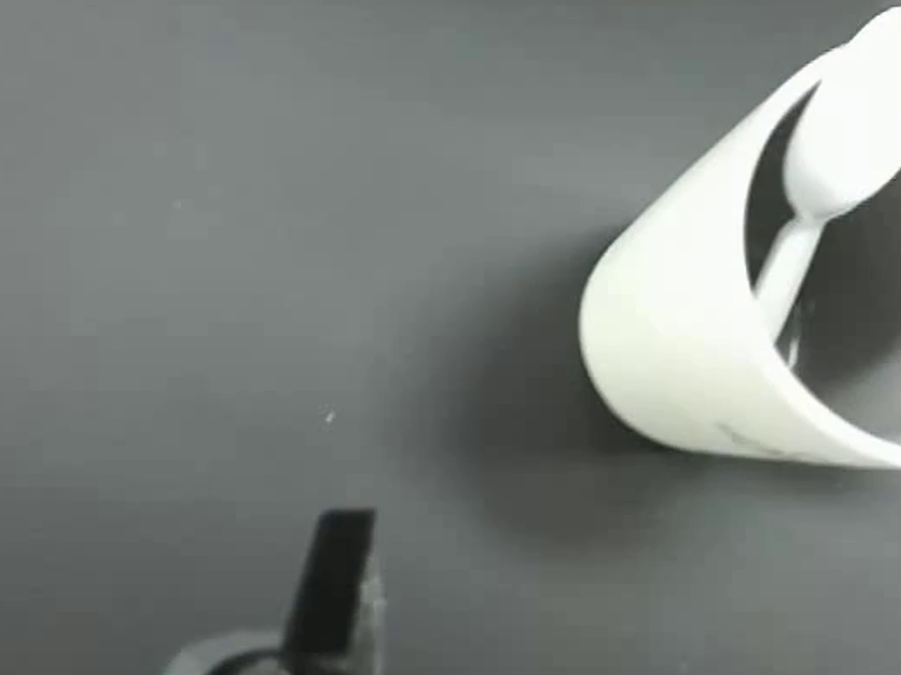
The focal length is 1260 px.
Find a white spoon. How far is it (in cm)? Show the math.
Pixel: (863, 123)
Opposite edges: (790, 140), (876, 190)
Span in the image = √((876 - 790)² + (190 - 140)²) = 99 px
Physical span ≈ 1.8 cm
Distance = focal length × physical span / span in the image = 1260 × 1.8 / 99 = 22.9 cm
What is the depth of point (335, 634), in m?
0.126
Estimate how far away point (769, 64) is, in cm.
37.2
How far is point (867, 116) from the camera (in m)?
0.223
